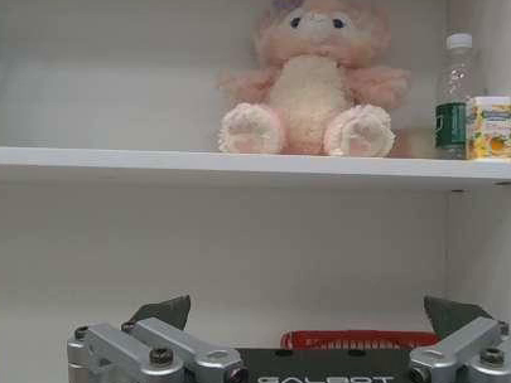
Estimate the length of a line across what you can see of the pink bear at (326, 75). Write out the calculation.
True size ≈ 22.5 cm
Edges: (236, 73), (408, 77)
Apparent size = √((408 - 236)² + (77 - 73)²) = 172 px
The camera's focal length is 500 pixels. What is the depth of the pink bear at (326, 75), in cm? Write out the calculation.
Distance from the camera = focal length · true size / apparent size = 500 · 22.5 / 172 = 65.4 cm
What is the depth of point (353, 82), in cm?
65.3
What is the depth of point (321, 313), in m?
0.748
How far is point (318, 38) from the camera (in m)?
0.649
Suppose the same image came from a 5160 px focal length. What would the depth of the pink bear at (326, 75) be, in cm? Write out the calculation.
Distance from the camera = focal length · true size / apparent size = 5160 · 22.5 / 172 = 675.0 cm
